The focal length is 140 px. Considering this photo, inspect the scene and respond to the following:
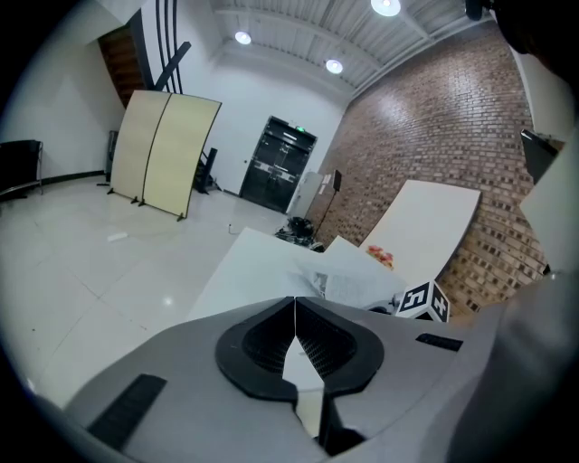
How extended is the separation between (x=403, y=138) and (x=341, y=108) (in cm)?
442.0

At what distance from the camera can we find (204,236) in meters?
1.76

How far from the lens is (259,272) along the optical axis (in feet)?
1.27

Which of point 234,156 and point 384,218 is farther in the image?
point 234,156

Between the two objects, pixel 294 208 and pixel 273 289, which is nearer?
pixel 273 289

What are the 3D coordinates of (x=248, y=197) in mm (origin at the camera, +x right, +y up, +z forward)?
(-1694, 1220, 5012)

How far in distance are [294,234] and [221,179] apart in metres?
3.59

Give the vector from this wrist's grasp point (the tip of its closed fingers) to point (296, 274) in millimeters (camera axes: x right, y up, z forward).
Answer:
(5, -103, 351)

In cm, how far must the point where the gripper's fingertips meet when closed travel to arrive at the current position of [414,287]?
22.5

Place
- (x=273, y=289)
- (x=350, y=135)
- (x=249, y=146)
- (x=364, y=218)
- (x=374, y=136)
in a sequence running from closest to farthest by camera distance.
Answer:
(x=273, y=289)
(x=364, y=218)
(x=374, y=136)
(x=350, y=135)
(x=249, y=146)

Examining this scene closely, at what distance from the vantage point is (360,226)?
6.680ft

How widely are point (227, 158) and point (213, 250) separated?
4.11 m

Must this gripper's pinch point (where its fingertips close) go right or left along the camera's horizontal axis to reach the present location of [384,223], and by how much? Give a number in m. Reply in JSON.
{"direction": "right", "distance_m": 1.041}

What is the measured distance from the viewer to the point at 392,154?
1737mm

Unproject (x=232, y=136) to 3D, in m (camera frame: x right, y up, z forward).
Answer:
(-2.133, 3.293, 4.034)

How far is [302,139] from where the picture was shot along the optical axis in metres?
4.62

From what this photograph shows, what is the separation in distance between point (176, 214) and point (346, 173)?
11.442ft

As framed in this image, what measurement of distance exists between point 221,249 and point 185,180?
1.16 m

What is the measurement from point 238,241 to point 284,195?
4.94 m

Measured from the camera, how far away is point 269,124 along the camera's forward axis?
4196 mm

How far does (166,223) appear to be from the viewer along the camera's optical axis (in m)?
1.55

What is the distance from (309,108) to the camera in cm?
413.8

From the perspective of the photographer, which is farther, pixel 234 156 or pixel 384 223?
pixel 234 156

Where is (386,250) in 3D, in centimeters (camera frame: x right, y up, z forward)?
(95.0, -20.9, 121.7)

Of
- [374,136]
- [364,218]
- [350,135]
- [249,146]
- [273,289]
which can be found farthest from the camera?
[249,146]

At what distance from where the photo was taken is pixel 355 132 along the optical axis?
10.093 feet

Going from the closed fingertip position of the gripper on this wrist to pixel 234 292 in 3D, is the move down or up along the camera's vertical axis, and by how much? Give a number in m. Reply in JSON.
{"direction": "down", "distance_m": 0.090}
